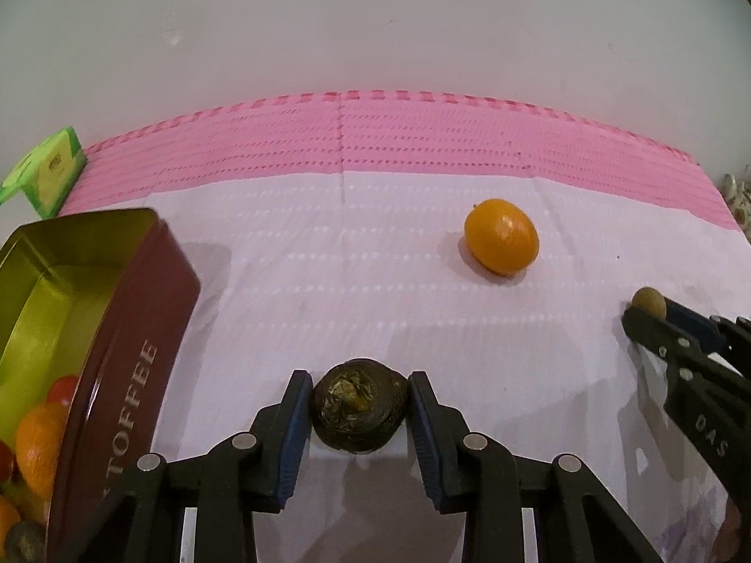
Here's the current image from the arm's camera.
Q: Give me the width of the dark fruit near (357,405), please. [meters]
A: About 0.032 m, judging by the image.
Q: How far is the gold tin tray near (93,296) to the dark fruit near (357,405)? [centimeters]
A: Close to 17.8 cm.
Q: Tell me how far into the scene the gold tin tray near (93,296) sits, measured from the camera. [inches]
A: 6.1 in, roughly.
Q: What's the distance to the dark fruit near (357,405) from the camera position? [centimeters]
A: Looks like 10.3 cm.
